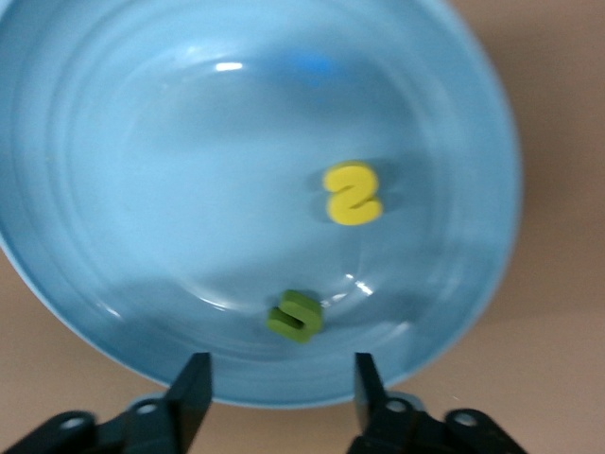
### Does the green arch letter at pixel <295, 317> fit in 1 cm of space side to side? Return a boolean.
false

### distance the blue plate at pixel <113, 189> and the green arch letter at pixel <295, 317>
~9.8 cm

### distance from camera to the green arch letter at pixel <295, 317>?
Its depth is about 17.4 cm.

